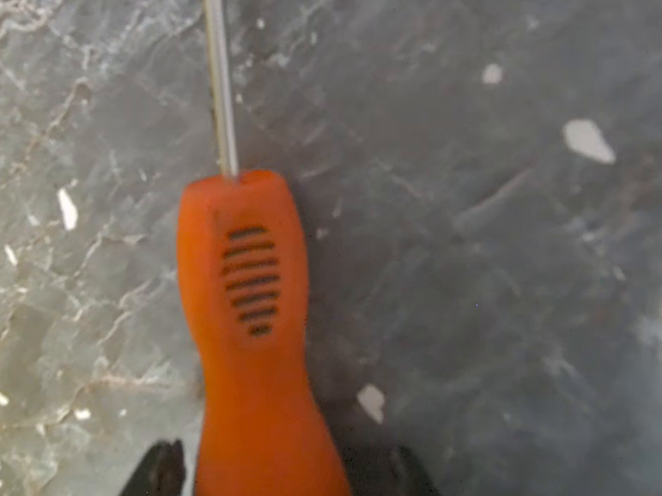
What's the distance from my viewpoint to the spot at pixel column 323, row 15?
Maybe 3.0 inches.
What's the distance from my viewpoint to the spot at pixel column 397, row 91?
Maybe 3.1 inches.
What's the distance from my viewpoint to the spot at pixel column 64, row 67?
Maybe 3.5 inches.
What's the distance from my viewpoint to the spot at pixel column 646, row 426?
Maybe 3.5 inches.
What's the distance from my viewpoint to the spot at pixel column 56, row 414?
Maybe 4.7 inches.
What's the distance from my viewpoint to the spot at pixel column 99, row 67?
Maybe 3.5 inches.
